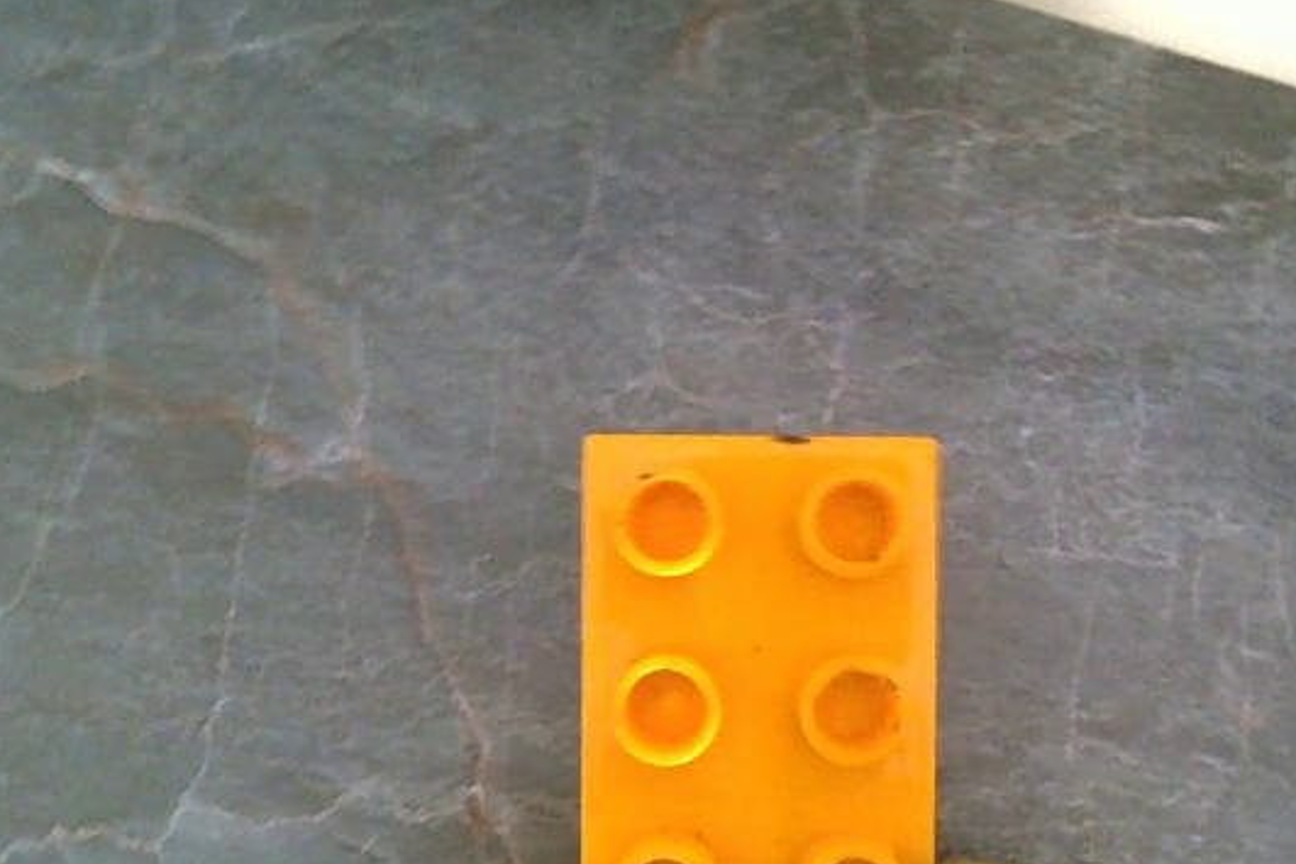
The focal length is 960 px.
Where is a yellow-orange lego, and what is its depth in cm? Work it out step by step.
Pixel: (757, 567)
Endpoints: (584, 789), (933, 791)
Size in the image = √((933 - 584)² + (791 - 789)²) = 349 px
Real size ≈ 3.0 cm
Distance = focal length × real size / size in the image = 960 × 3.0 / 349 = 8.3 cm
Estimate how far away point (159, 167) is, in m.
0.094
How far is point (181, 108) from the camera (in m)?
0.094
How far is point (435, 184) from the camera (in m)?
0.094
